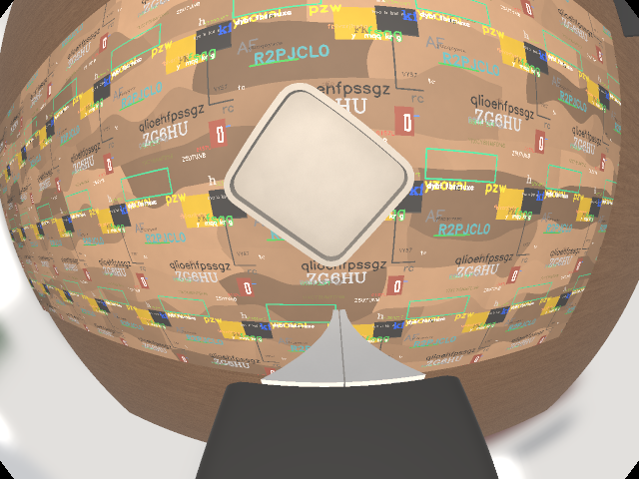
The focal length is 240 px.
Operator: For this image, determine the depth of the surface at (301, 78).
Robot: 7.3 in
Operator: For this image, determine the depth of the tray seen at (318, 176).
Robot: 8.7 in
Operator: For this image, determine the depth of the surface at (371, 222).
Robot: 9.0 in
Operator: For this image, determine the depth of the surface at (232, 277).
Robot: 10.9 in
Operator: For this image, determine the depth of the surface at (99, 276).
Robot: 12.1 in
